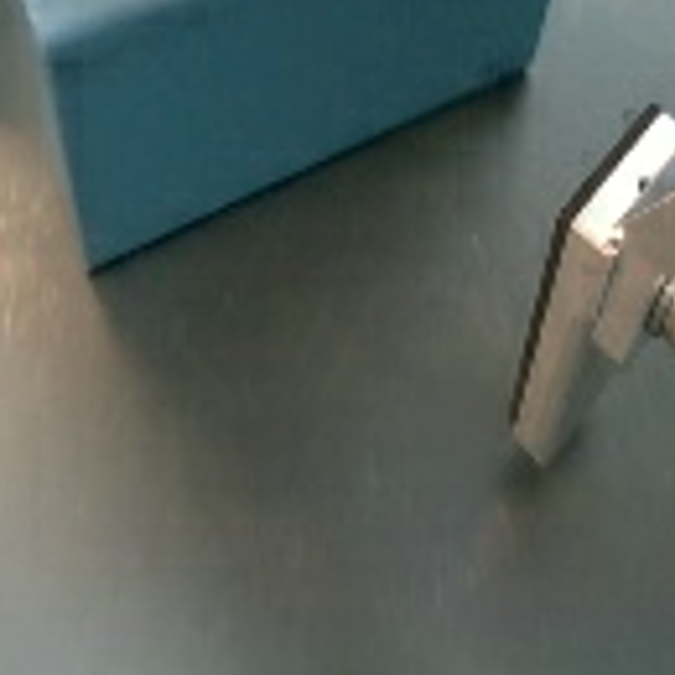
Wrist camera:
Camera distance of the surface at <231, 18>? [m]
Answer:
approximately 0.130 m
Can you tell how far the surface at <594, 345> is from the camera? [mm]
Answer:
approximately 122 mm
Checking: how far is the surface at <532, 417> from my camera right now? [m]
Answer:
approximately 0.130 m
